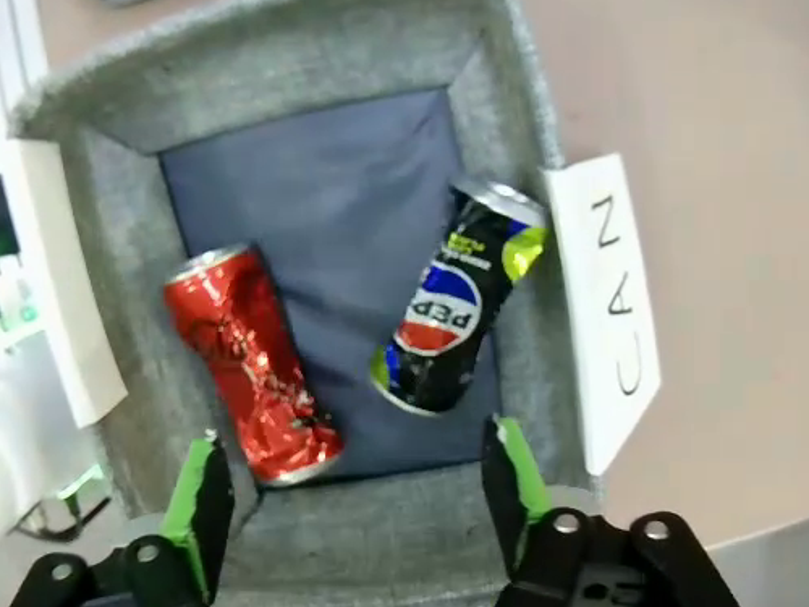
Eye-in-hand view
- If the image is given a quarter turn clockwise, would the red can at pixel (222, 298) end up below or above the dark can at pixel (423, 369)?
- Above.
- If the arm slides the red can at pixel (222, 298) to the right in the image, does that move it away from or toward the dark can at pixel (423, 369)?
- Toward.
